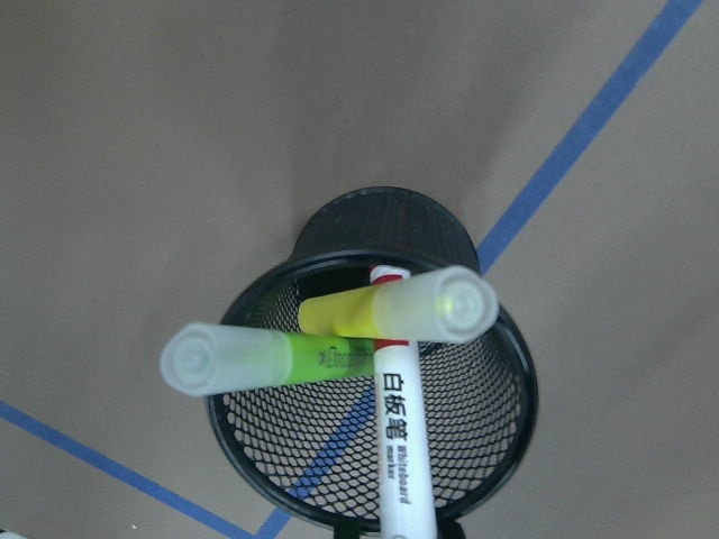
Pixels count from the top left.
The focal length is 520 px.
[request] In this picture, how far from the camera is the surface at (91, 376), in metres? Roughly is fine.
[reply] 0.26 m
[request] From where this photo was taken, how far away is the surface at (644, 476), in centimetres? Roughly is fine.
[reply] 25 cm
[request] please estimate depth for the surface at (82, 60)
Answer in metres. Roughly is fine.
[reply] 0.21 m
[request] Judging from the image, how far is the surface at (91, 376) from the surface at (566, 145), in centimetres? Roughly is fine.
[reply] 24 cm
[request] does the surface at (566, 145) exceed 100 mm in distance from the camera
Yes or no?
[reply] yes
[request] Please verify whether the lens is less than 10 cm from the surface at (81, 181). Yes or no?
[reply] no
